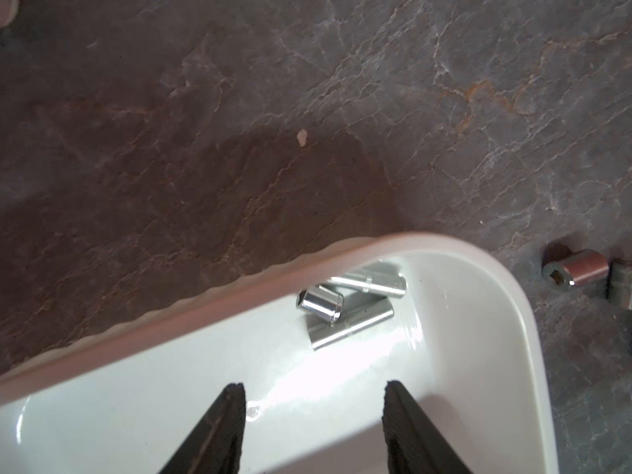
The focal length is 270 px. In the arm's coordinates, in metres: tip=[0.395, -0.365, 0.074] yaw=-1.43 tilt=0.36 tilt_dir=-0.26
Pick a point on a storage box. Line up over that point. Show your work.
Storage box: pixel (117, 420)
Where the gripper would land: (299, 325)
Offset right in the picture: about -0.096 m
Offset up in the picture: about -0.042 m
Picture right, in the arm's axes = (cos(yaw), sin(yaw)) = (cos(-1.43), sin(-1.43)) = (0.140, -0.990)
Picture up, in the arm's axes = (-sin(yaw), cos(yaw)) = (0.990, 0.140)
Move = offset right * picture right + offset up * picture up = -0.096 * (0.140, -0.990) + (-0.042) * (0.990, 0.140) = (-0.055, 0.089) m
Target = tip + move = (0.395, -0.365) + (-0.055, 0.089) = (0.340, -0.276) m
Distance to move = sqrt((-0.055)^2 + 0.089^2) = 0.105 m
Lined up to begin with (within 0.02 m)? 0.105 >= 0.02, so no
